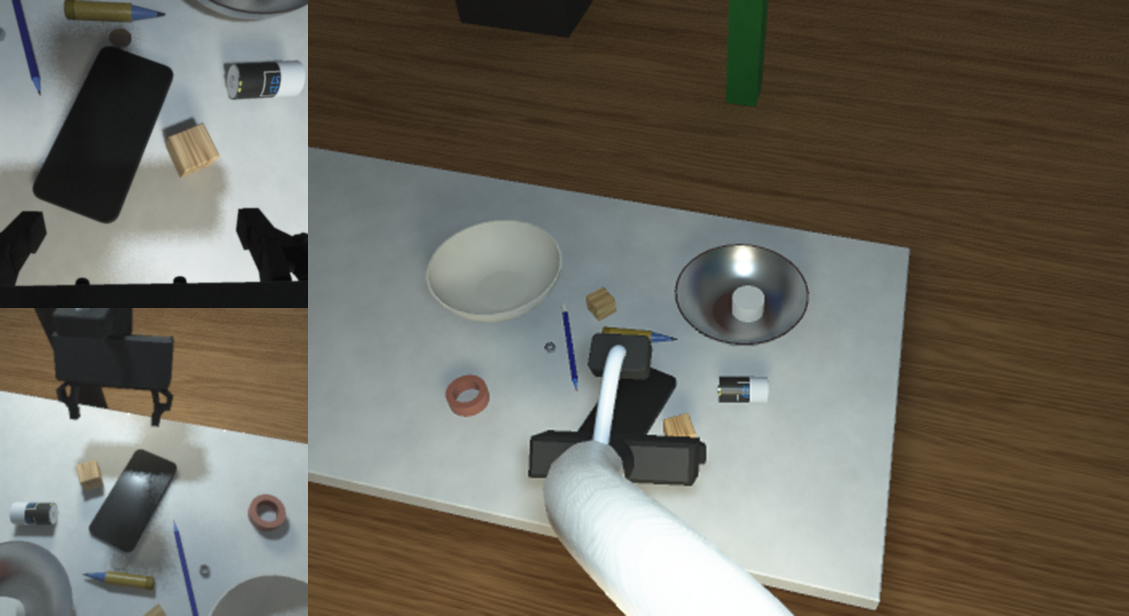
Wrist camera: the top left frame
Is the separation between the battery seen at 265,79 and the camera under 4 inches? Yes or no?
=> No
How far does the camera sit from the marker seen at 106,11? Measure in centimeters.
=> 26.8 centimeters
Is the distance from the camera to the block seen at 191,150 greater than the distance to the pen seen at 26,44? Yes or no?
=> No
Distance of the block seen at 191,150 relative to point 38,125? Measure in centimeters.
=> 14.2 centimeters
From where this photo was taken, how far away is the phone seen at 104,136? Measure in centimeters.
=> 24.3 centimeters
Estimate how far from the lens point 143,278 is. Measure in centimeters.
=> 22.2 centimeters
